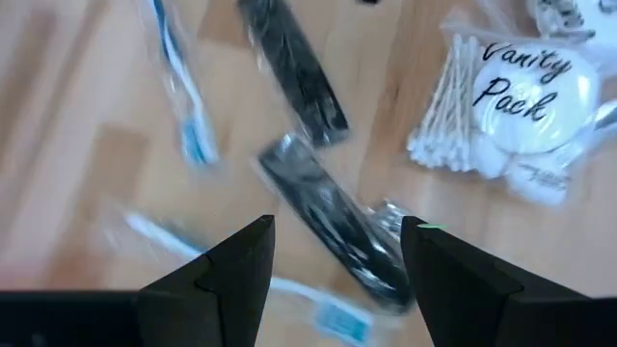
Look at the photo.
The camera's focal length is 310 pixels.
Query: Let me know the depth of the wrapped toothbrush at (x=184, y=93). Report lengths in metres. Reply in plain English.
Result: Depth: 0.211 m.
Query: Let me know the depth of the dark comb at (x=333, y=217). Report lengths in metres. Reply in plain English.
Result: Depth: 0.190 m.
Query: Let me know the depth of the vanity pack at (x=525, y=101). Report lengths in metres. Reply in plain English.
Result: Depth: 0.165 m.
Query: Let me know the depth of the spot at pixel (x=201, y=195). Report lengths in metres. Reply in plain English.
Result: Depth: 0.198 m.
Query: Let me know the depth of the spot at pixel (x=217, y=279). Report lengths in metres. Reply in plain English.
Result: Depth: 0.063 m.
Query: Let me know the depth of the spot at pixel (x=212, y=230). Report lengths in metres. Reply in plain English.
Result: Depth: 0.194 m.
